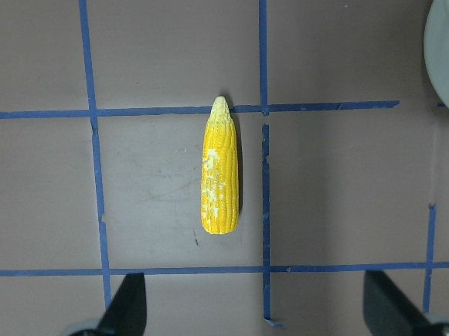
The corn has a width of 0.047 m.
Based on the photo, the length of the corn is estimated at 0.181 m.
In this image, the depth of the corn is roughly 0.463 m.
